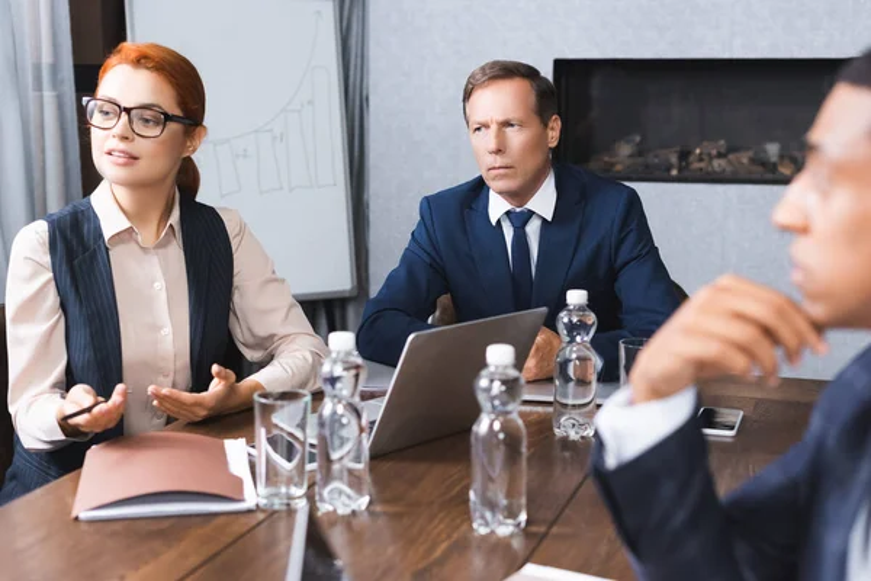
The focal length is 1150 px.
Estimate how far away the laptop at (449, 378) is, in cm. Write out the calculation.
Opposite edges: (371, 456), (546, 310)
True size ≈ 30.1 cm
Size in pixels = √((546 - 371)² + (456 - 310)²) = 228 px
Depth = focal length × true size / size in pixels = 1150 × 30.1 / 228 = 151.8 cm
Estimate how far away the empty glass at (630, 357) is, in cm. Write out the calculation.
Opposite edges: (642, 338), (620, 386)
True size ≈ 7.5 cm
Size in pixels = √((642 - 620)² + (386 - 338)²) = 53 px
Depth = focal length × true size / size in pixels = 1150 × 7.5 / 53 = 162.7 cm
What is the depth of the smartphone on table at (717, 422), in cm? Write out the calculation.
Opposite edges: (697, 416), (743, 416)
True size ≈ 6.7 cm
Size in pixels = 743 - 697 = 46 px
Depth = focal length × true size / size in pixels = 1150 × 6.7 / 46 = 167.5 cm
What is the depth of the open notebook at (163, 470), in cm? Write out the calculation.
Opposite edges: (79, 479), (250, 468)
True size ≈ 19.8 cm
Size in pixels = √((250 - 79)² + (479 - 468)²) = 171 px
Depth = focal length × true size / size in pixels = 1150 × 19.8 / 171 = 133.2 cm
